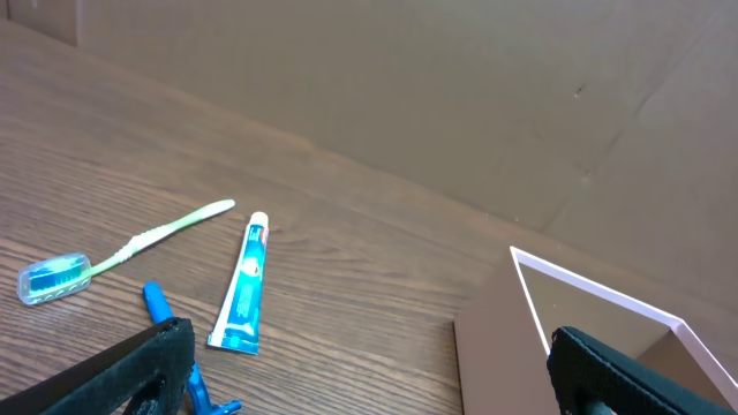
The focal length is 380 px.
[request] Please indicate whether the gripper jaws are to the right or left of the blue razor located at [155, 299] in the image.
[reply] right
[request] Across the image, toward the toothbrush located at [52, 278], which way does the toothpaste tube located at [234, 336] need to go? Left or right?
[reply] left
